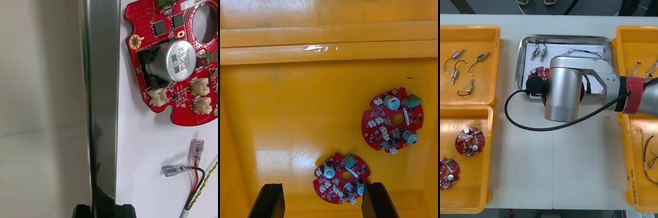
Pixel (166, 164) sits 21 cm from the camera.
distance from pixel (148, 56) to pixel (206, 68) is roughly 6 cm
The picture puts pixel (206, 68) at a depth of 17 cm.
Along the camera's viewing axis, pixel (186, 31) is 15 cm out.
